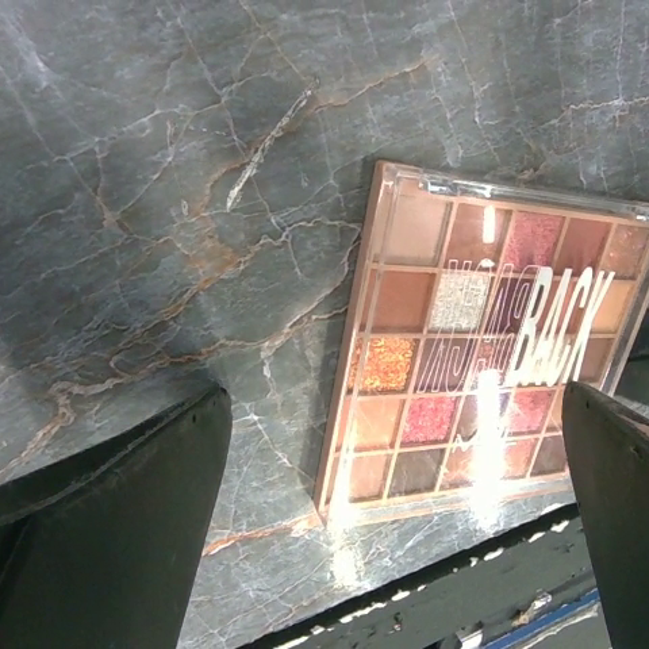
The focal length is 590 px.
1. Tell me how much farther the gripper must advance to line up with the square pink-brown eyeshadow palette at <494, 357>. Round it. Tell me briefly.
3 centimetres more.
